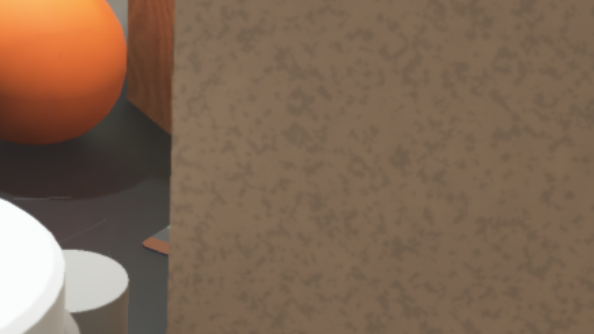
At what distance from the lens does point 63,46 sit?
48.4 cm

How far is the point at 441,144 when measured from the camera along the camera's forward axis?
217 mm

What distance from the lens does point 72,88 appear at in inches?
19.26

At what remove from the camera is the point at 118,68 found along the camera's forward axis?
1.665 feet

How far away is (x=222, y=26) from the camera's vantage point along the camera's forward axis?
0.729ft

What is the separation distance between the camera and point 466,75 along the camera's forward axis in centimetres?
21.1

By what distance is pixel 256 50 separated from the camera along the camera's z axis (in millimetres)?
222
